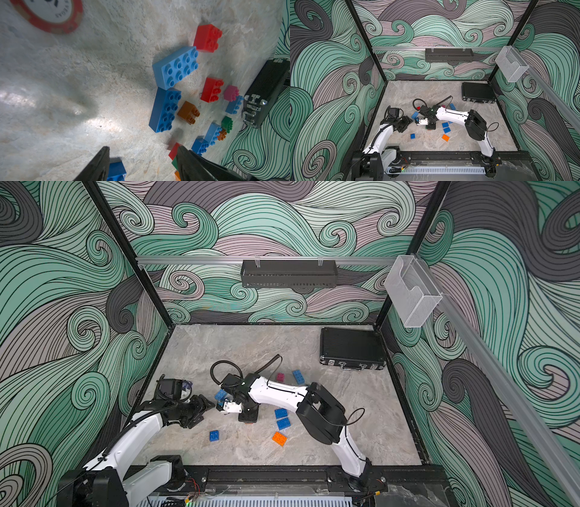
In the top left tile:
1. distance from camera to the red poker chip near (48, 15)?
approx. 7cm
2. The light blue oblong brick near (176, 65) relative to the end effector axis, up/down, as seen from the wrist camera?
up: 6cm
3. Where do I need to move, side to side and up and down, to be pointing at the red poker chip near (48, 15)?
left: 7cm, up: 10cm
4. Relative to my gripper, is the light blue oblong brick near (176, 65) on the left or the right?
right
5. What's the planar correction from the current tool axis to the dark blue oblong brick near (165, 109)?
right: 3cm, up: 0cm
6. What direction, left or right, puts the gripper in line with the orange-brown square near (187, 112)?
right
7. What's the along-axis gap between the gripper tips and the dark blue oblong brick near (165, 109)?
approx. 6cm
